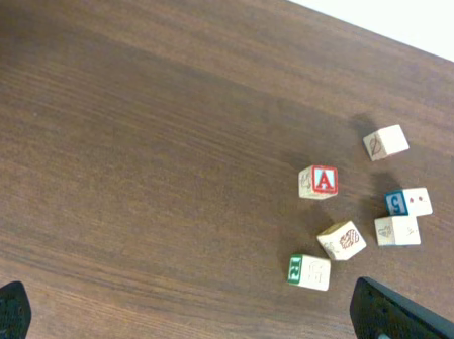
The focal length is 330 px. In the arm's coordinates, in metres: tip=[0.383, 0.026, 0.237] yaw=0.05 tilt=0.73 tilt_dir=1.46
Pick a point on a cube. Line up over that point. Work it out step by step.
Cube: pixel (341, 240)
Spot straight below the gripper: (155, 279)
Gap right in the image: about 0.190 m
Gap up in the image: about 0.041 m
Image right, in the arm's axes = (cos(yaw), sin(yaw)) = (cos(0.05), sin(0.05)) = (0.999, 0.050)
Image up, in the arm's axes = (-sin(yaw), cos(yaw)) = (-0.050, 0.999)
Move = gap right * image right + gap up * image up = 0.190 * (0.999, 0.050) + 0.041 * (-0.050, 0.999) = (0.188, 0.050) m
Goal = tip + move = (0.383, 0.026) + (0.188, 0.050) = (0.571, 0.076) m
Distance to move = sqrt(0.188^2 + 0.050^2) = 0.195 m
Lined up before moving (within 0.02 m)? 0.195 >= 0.02, so no
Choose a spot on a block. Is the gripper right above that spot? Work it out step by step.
Block: pixel (309, 268)
Spot straight below the gripper: (155, 279)
Gap right in the image: about 0.153 m
Gap up in the image: about 0.011 m
Image right, in the arm's axes = (cos(yaw), sin(yaw)) = (cos(0.05), sin(0.05)) = (0.999, 0.050)
Image up, in the arm's axes = (-sin(yaw), cos(yaw)) = (-0.050, 0.999)
Move = gap right * image right + gap up * image up = 0.153 * (0.999, 0.050) + 0.011 * (-0.050, 0.999) = (0.152, 0.019) m
Goal = tip + move = (0.383, 0.026) + (0.152, 0.019) = (0.535, 0.045) m
Distance to move = sqrt(0.152^2 + 0.019^2) = 0.153 m
Lined up (within 0.02 m)? 0.153 >= 0.02, so no
